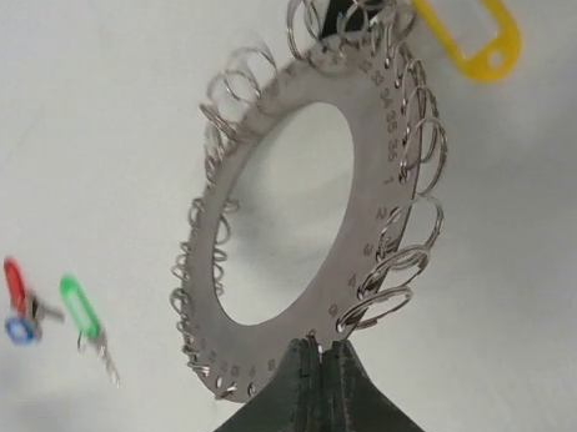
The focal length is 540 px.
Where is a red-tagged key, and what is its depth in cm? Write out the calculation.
Position in the image: (13, 275)
Endpoints: (10, 258), (21, 314)
Span in the image = sqrt((21 - 10)^2 + (314 - 258)^2) = 57 px
Real span: about 4.8 cm
Distance = focal length * real span / span in the image = 540 * 4.8 / 57 = 45.5 cm
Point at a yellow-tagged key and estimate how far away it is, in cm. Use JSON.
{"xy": [461, 9], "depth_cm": 17.9}
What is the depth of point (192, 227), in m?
0.279
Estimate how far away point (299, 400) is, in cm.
9.6
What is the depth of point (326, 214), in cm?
24.3
